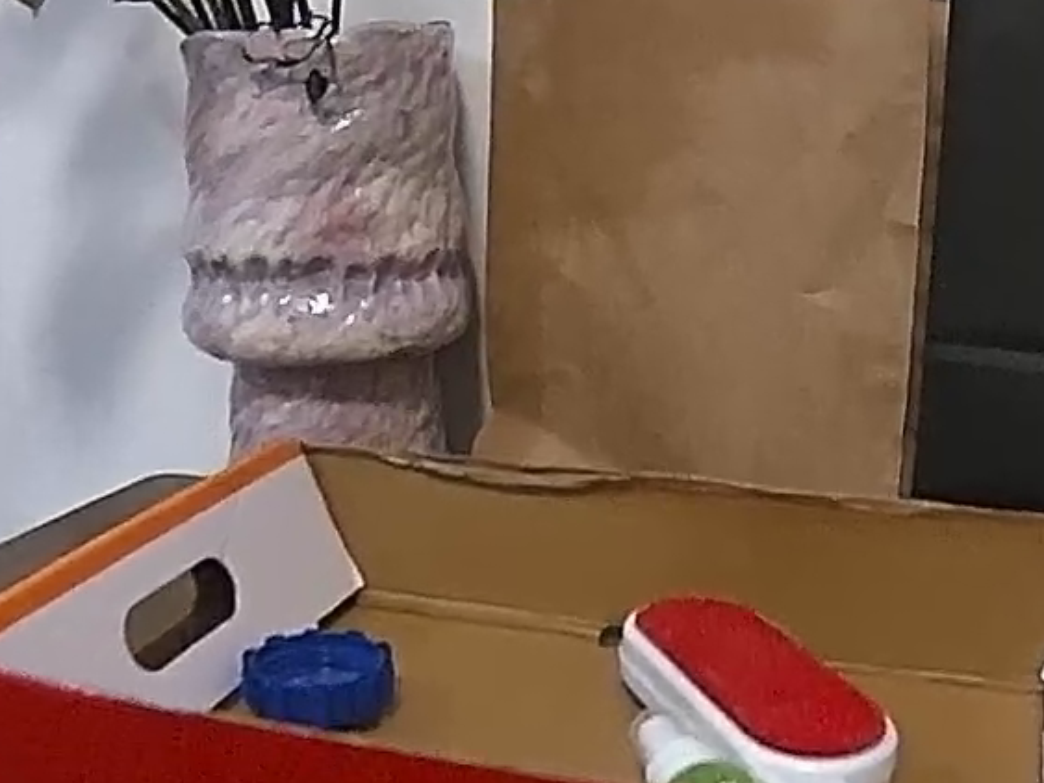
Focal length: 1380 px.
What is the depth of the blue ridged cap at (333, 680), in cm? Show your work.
Physical size: about 5.5 cm
Edges: (240, 671), (397, 687)
Size in pixels = sqrt((397 - 240)^2 + (687 - 671)^2) = 158 px
Depth = focal length * physical size / size in pixels = 1380 * 5.5 / 158 = 48.0 cm
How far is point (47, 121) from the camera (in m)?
0.739
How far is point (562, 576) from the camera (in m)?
0.539
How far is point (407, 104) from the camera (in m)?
0.559
